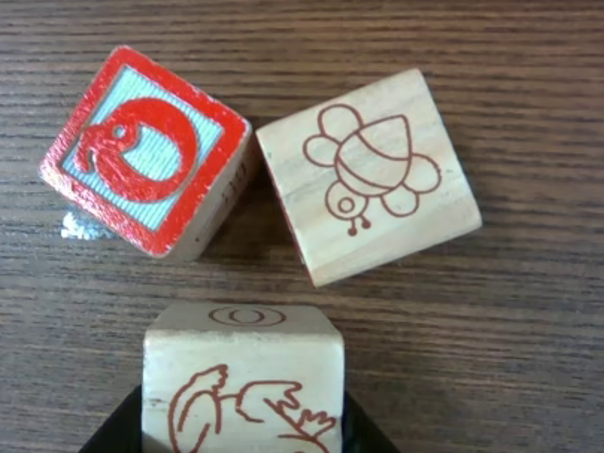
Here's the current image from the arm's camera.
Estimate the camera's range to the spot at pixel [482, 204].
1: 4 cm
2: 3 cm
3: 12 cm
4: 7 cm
3
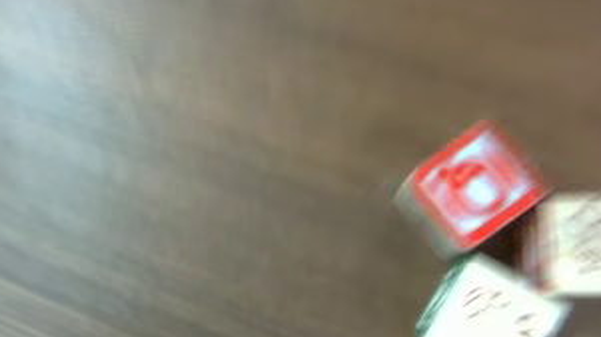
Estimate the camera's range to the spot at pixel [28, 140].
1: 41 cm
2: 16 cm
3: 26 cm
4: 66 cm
3
